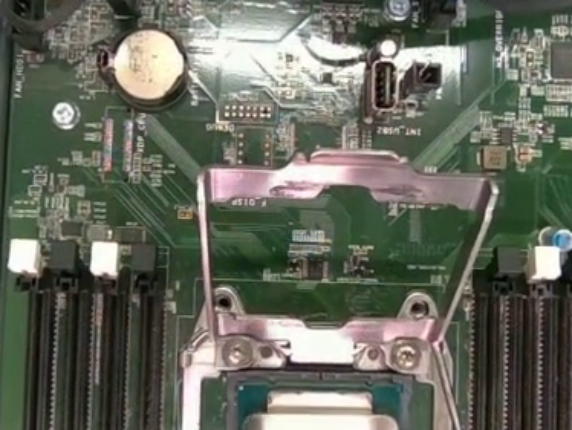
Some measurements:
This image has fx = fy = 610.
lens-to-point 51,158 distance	6.7 inches
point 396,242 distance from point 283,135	1.8 inches
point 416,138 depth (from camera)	6.9 inches
